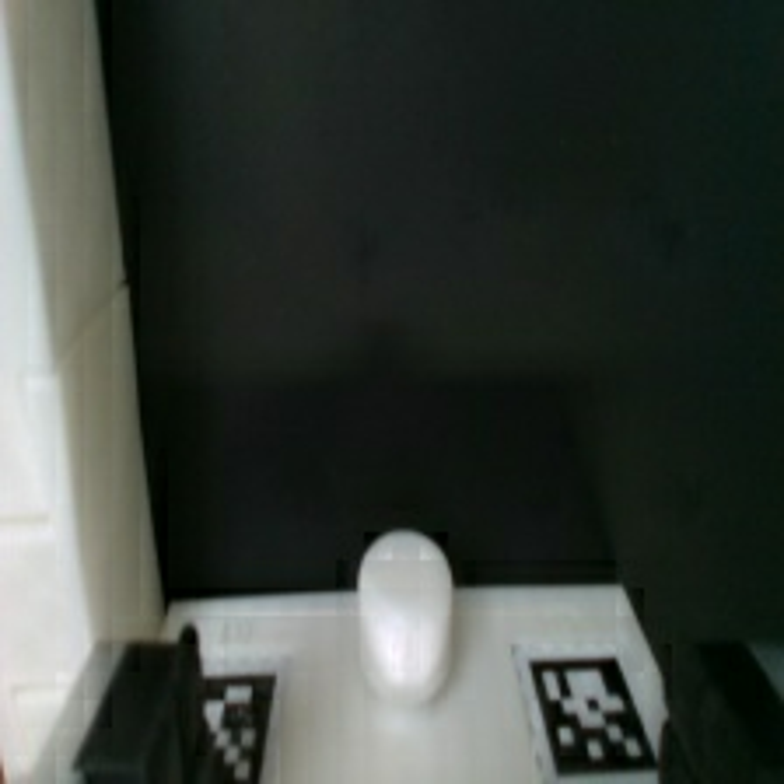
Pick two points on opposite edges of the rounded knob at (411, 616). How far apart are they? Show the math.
True span ~ 1.9 cm
Opposite edges: (358, 616), (453, 616)
Apparent span = 453 - 358 = 95 px
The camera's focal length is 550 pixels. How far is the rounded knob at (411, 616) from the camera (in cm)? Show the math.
Depth = focal length * true span / apparent span = 550 * 1.9 / 95 = 11.0 cm
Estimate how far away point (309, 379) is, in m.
0.127
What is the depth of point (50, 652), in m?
0.106
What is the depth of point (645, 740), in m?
0.111
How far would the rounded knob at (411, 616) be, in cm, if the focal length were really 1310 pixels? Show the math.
Depth = focal length * true span / apparent span = 1310 * 1.9 / 95 = 26.2 cm
